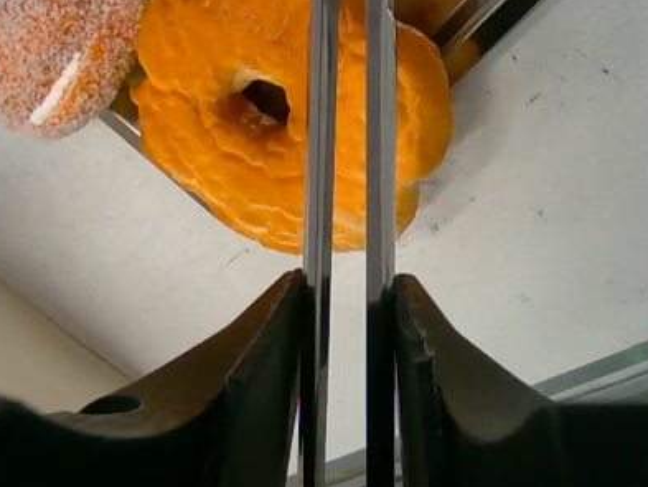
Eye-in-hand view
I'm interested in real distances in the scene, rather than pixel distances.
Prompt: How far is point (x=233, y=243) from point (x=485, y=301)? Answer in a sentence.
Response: Point (x=233, y=243) and point (x=485, y=301) sit about 14.5 centimeters from each other.

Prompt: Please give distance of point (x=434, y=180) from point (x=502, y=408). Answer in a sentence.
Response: Between point (x=434, y=180) and point (x=502, y=408), the distance is 22.7 centimeters.

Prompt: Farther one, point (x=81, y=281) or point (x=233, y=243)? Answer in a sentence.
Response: Measured from the camera, the farther of point (x=81, y=281) and point (x=233, y=243) is point (x=81, y=281).

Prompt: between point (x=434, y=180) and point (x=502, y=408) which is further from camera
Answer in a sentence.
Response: Depth comparison of point (x=434, y=180) and point (x=502, y=408): the farther is point (x=434, y=180).

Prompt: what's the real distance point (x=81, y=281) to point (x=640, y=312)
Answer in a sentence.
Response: Point (x=81, y=281) and point (x=640, y=312) are 35.4 centimeters apart.

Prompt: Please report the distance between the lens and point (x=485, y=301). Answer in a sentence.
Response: The camera is separated from point (x=485, y=301) by 32.4 centimeters.

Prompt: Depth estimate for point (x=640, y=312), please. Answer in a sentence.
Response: Point (x=640, y=312) appears at a camera distance of 29.0 centimeters.

